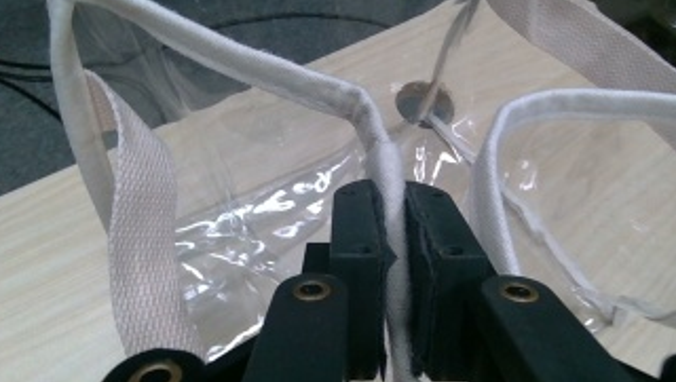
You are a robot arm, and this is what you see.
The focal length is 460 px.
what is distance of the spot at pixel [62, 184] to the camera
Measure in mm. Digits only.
308
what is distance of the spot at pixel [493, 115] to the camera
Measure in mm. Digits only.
378
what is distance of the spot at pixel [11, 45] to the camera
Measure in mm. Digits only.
1190
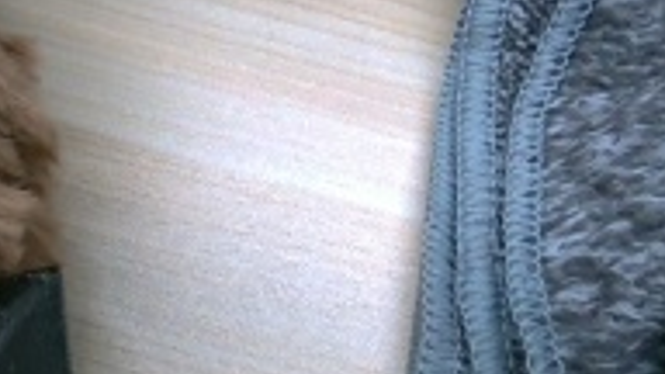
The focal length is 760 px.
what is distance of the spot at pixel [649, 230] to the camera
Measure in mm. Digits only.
104
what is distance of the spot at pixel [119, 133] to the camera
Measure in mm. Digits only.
126
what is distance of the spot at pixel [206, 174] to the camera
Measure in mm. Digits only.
122
